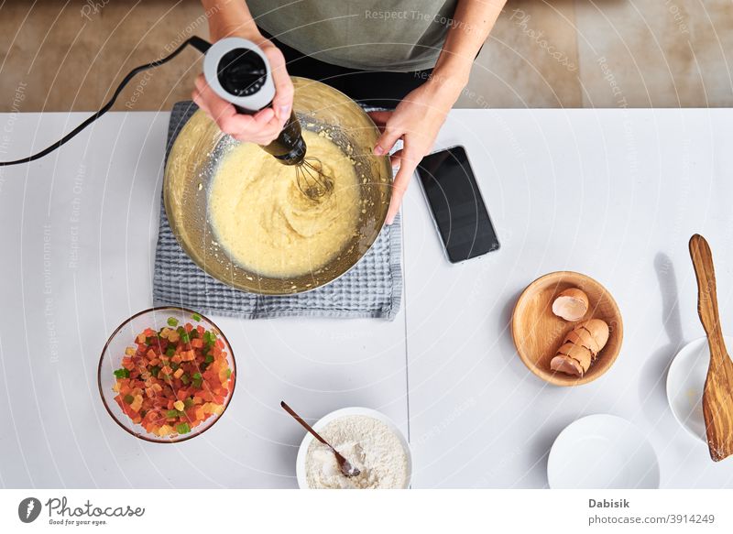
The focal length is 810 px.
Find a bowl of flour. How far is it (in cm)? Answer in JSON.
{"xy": [358, 450], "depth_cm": 107.1}
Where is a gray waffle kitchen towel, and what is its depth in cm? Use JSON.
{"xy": [322, 301], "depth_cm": 110.1}
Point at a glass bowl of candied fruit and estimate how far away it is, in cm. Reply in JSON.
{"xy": [167, 375], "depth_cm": 102.9}
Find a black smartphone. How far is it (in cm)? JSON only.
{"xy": [456, 204], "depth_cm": 114.3}
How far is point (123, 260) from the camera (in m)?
1.125
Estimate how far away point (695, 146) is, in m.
1.168
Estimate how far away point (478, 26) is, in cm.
105.7
